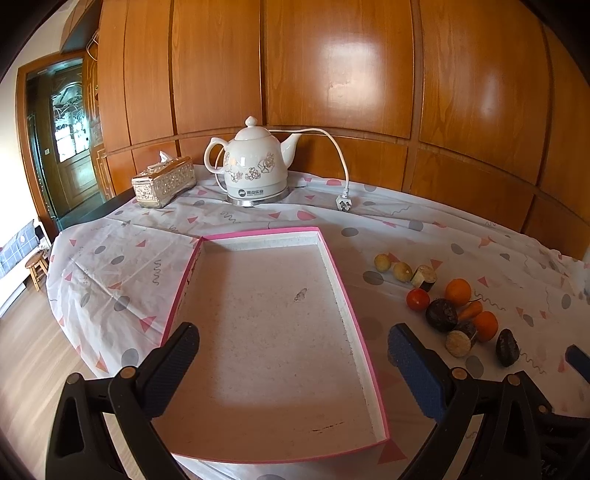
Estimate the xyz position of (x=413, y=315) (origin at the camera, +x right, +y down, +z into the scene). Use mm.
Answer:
(146, 70, 240)

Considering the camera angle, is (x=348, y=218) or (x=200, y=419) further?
(x=348, y=218)

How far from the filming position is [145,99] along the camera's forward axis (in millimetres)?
592

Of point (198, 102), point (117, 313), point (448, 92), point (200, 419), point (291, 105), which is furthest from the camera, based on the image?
point (198, 102)

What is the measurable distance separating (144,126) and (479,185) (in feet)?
3.81

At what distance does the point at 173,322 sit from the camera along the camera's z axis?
20.9cm

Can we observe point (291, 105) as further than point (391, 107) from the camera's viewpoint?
Yes

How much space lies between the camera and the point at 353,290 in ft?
0.90

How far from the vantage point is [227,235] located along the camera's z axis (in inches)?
13.26

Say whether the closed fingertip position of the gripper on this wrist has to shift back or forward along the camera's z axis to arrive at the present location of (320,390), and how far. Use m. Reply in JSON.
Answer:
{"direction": "forward", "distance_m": 0.042}

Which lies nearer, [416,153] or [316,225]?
[316,225]

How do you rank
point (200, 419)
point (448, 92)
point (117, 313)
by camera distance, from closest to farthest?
point (200, 419)
point (117, 313)
point (448, 92)

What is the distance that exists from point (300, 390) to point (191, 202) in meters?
0.50

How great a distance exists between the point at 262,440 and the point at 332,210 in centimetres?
37.6

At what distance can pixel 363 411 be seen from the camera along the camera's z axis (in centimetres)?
15.3

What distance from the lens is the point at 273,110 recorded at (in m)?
0.50

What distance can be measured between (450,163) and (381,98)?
217mm

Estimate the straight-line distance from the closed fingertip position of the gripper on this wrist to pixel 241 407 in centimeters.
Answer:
10.7

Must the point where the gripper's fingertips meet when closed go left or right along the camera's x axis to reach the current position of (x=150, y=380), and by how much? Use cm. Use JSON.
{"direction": "left", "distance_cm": 5.1}

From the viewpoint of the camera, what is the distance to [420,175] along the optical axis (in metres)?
0.45

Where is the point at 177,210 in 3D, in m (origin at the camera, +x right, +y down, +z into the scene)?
(-0.276, -0.112, 0.487)

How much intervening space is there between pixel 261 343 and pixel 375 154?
474 mm

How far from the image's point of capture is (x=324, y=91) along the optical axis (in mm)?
424

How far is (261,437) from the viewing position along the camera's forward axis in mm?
137

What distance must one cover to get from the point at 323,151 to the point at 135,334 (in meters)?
0.54

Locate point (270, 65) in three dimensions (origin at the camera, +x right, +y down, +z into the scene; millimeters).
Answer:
(-56, -484, 422)

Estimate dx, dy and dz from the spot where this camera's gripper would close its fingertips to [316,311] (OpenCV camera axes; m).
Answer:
(0.027, 0.026, 0.116)
